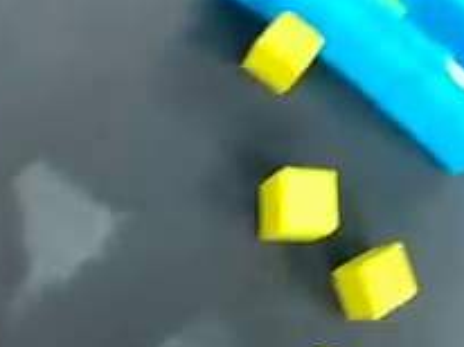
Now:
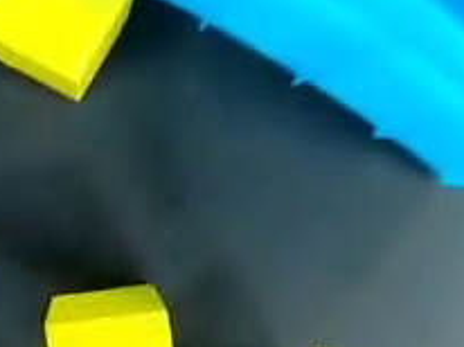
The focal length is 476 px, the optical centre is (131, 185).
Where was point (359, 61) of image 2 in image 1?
[412, 88]
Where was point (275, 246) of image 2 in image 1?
[368, 187]
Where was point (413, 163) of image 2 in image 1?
[437, 164]
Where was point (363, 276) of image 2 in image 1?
[412, 216]
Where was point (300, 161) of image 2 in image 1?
[380, 148]
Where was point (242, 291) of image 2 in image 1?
[352, 206]
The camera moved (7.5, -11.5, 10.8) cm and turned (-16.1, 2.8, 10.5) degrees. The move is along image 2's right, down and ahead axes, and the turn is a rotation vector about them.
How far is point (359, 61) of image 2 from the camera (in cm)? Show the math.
Same point in image 1: (412, 88)
Lens distortion: too large to triangulate
Estimated depth ≈ 10.5 cm
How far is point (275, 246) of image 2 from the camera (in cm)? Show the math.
Same point in image 1: (368, 187)
Lens distortion: too large to triangulate
Estimated depth ≈ 14.6 cm
